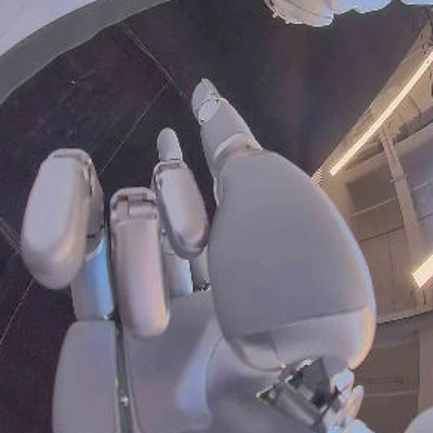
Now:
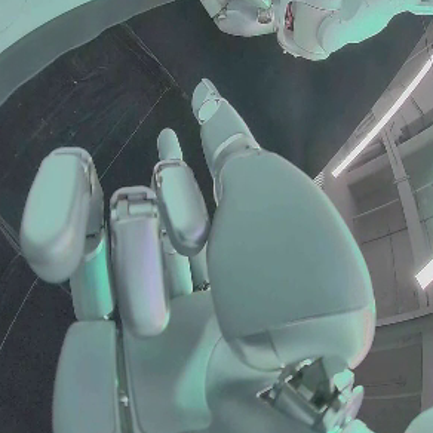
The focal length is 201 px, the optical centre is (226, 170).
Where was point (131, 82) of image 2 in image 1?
[128, 81]
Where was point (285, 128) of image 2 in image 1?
[282, 126]
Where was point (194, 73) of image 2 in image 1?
[192, 72]
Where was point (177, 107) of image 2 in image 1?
[175, 105]
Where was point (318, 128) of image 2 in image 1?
[315, 126]
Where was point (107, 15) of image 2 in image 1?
[102, 18]
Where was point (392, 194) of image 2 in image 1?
[389, 193]
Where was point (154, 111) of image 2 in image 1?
[153, 109]
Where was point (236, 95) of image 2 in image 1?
[233, 93]
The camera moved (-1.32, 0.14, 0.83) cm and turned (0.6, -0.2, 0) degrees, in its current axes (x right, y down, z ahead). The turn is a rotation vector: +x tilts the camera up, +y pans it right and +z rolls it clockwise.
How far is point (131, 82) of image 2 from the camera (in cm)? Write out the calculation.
Same point in image 1: (128, 81)
Lens distortion: too large to triangulate
Depth by eye ~ 86.8 cm
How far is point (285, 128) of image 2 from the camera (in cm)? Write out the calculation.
Same point in image 1: (282, 126)
Lens distortion: too large to triangulate
Depth by eye ~ 126.9 cm
